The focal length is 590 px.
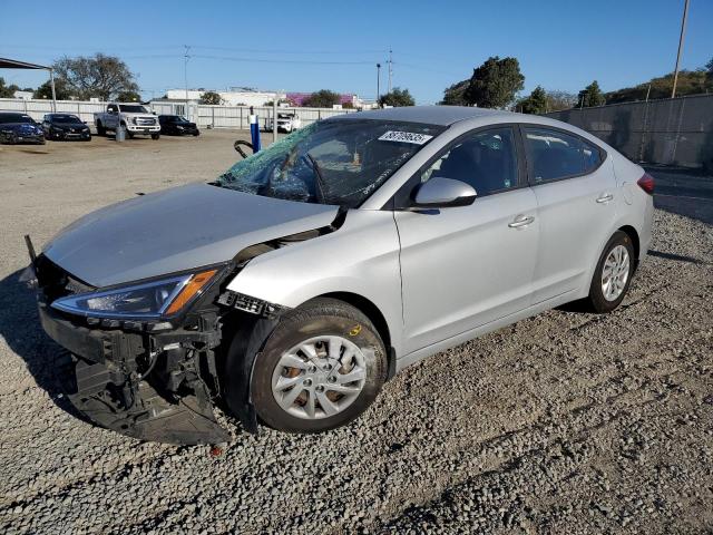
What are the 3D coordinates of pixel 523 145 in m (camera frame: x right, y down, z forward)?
(1.13, -0.83, 4.04)

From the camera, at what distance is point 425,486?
2.71 m

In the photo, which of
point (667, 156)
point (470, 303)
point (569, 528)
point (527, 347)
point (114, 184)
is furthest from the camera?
point (667, 156)

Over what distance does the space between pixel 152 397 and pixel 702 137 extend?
1901 cm

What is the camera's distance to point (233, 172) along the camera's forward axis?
4289 millimetres

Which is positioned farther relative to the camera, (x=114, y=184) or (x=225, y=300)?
(x=114, y=184)

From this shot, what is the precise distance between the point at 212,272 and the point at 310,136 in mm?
1822

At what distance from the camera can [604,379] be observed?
149 inches

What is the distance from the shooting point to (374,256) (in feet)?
10.2

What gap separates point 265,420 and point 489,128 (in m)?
2.32

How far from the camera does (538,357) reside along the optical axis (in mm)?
4098

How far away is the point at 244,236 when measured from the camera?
2.95m

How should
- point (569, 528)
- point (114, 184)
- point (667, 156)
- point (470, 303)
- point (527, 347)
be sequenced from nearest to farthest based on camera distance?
point (569, 528)
point (470, 303)
point (527, 347)
point (114, 184)
point (667, 156)

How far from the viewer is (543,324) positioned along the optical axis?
15.3 ft

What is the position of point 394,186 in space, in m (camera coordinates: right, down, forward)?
(0.21, -0.45, 3.32)

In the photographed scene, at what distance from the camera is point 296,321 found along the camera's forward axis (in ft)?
9.44

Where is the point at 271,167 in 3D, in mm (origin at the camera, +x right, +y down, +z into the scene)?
(-580, -678, 4035)

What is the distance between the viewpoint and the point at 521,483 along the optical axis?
8.95 feet

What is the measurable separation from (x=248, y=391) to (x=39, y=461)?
106 centimetres

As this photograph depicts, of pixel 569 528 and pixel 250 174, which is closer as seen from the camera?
pixel 569 528

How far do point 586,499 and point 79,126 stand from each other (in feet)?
115

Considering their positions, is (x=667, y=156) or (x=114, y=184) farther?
(x=667, y=156)

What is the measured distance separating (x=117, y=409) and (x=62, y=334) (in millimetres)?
447
